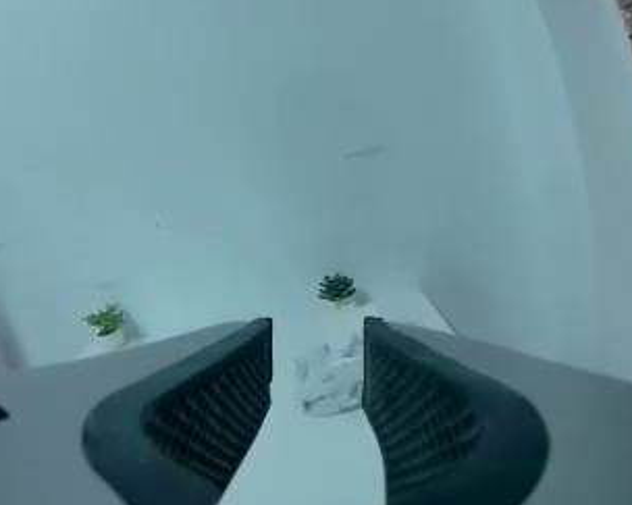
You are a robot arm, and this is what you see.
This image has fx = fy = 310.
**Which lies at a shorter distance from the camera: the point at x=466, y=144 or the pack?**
The pack.

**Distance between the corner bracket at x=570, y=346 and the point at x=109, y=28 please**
I don't see the corner bracket anywhere in the frame.

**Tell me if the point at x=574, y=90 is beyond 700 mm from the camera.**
Nope.

